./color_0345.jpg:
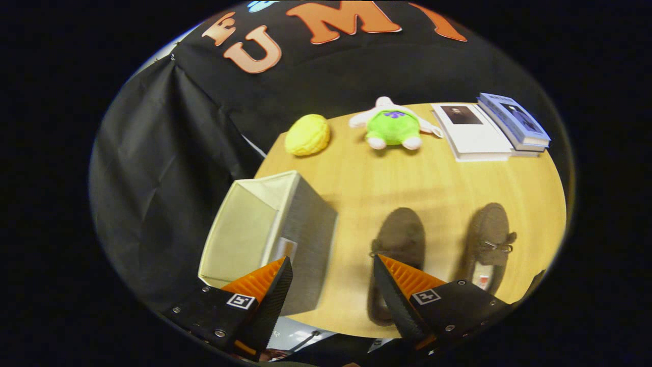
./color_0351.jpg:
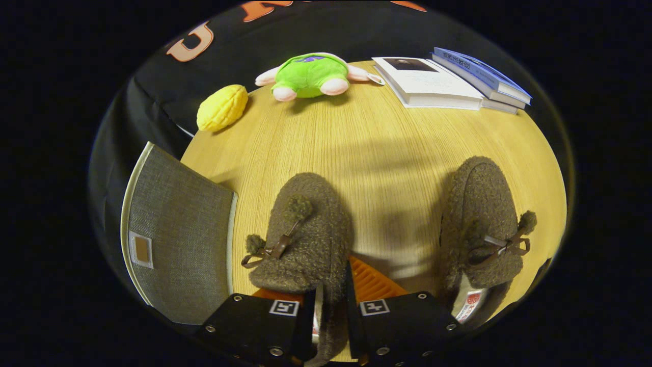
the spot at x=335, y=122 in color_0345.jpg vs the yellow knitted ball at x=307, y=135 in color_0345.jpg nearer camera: the yellow knitted ball at x=307, y=135 in color_0345.jpg
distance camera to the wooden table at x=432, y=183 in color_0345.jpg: 316 mm
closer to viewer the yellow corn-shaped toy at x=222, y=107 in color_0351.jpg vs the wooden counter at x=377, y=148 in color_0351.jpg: the wooden counter
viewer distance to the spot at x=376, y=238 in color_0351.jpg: 169 mm
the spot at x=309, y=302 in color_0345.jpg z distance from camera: 240 mm
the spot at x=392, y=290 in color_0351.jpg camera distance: 79 mm
